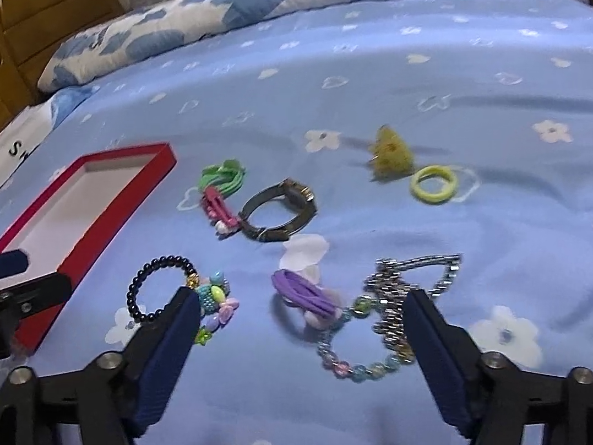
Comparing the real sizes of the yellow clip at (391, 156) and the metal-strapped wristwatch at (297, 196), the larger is the metal-strapped wristwatch.
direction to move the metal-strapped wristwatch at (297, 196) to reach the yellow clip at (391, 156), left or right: right
